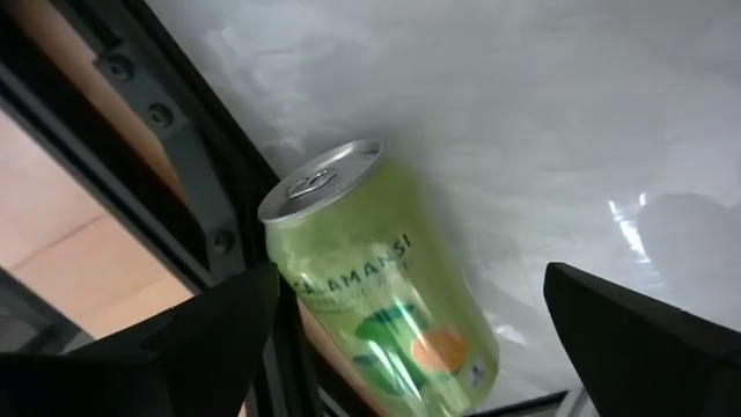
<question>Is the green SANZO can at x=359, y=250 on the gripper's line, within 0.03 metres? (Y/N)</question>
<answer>Y.</answer>
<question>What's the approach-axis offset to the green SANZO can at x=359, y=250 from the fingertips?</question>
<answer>About 0.9 inches, forward only.</answer>
